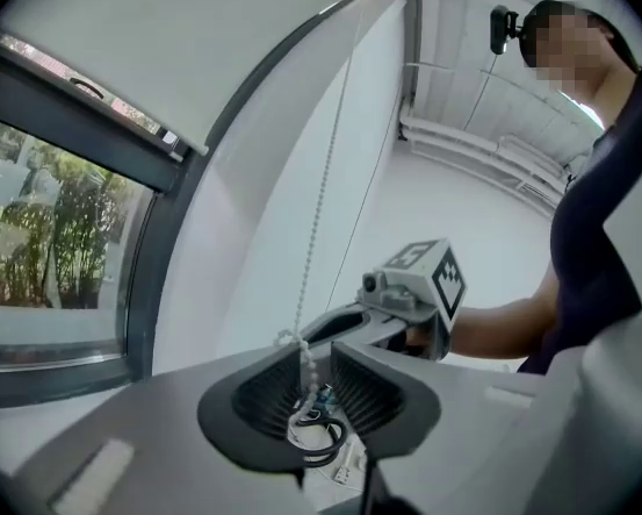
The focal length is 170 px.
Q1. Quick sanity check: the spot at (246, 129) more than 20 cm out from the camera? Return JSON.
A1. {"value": true}

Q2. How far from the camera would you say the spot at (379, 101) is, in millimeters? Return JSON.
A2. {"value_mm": 625}

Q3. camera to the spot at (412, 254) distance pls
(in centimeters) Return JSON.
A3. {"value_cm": 17.4}

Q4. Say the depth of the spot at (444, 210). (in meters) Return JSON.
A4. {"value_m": 1.595}

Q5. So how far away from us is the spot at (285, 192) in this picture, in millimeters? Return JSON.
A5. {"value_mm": 300}

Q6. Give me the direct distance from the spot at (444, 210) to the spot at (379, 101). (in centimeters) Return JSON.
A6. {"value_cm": 143.2}

